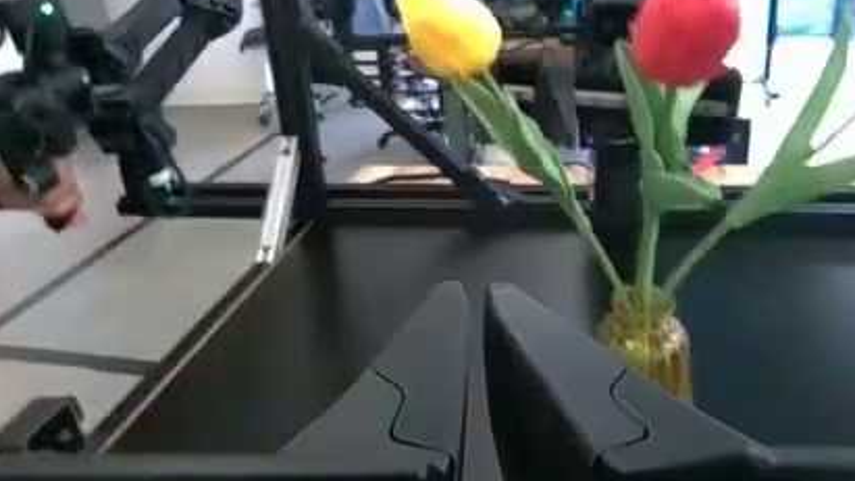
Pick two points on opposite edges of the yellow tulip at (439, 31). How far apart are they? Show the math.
Physical size ≈ 3.7 cm
Opposite edges: (408, 42), (491, 14)
Size in the image = √((491 - 408)² + (42 - 14)²) = 88 px
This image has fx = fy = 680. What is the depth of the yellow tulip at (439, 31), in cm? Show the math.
Depth = focal length · physical size / size in the image = 680 · 3.7 / 88 = 28.6 cm
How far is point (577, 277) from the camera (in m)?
0.712
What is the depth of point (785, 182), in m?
0.342
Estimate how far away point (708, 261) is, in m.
0.727
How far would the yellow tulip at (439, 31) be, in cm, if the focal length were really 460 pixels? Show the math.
Depth = focal length · physical size / size in the image = 460 · 3.7 / 88 = 19.3 cm
